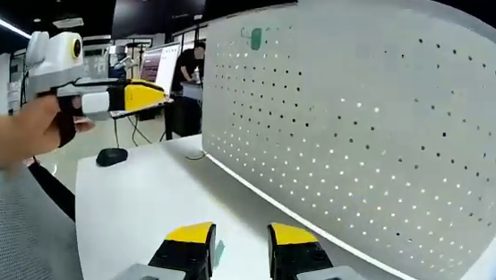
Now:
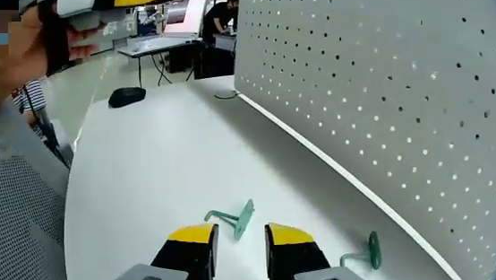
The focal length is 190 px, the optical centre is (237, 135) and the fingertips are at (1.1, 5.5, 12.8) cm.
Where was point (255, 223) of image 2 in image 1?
[225, 261]
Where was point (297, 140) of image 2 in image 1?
[257, 193]
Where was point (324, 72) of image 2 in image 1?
[283, 132]
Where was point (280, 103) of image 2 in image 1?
[247, 160]
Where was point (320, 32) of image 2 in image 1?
[279, 100]
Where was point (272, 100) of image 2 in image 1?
[238, 158]
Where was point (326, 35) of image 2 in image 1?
[284, 102]
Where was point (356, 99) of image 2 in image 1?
[313, 153]
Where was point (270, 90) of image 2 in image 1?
[236, 149]
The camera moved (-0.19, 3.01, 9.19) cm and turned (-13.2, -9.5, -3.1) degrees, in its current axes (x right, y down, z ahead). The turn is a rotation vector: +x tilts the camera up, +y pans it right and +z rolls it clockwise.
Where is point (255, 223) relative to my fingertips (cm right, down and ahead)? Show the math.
Match in image 1: (225, 261)
Lens distortion: too large to triangulate
Depth ≈ 18.2 cm
Right of the camera ≈ 1.8 cm
Down from the camera ≈ 9.2 cm
Offset = (right, down, depth) − fingertips = (1.8, 9.2, 18.2) − (1.1, 5.5, 12.8) = (0.7, 3.7, 5.4) cm
Would the fingertips close on that exact spot? no
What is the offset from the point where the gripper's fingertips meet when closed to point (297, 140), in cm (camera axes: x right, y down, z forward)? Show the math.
Match in image 1: (257, 193)
Lens distortion: too large to triangulate
Depth ≈ 31.5 cm
Right of the camera ≈ 10.3 cm
Down from the camera ≈ 0.9 cm
Offset = (right, down, depth) − fingertips = (10.3, 0.9, 31.5) − (1.1, 5.5, 12.8) = (9.2, -4.6, 18.7) cm
Would the fingertips close on that exact spot? no
